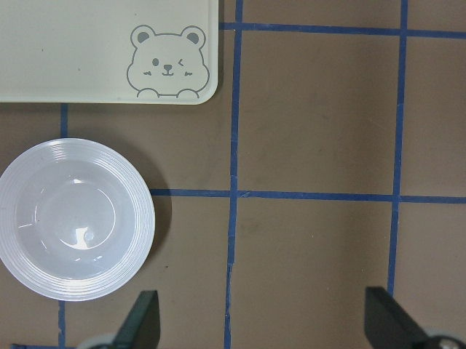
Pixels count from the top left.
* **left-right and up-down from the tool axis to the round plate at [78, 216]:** 23.8 centimeters left, 3.2 centimeters down
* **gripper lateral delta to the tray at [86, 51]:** 22.2 centimeters left
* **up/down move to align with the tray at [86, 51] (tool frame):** 20.2 centimeters up
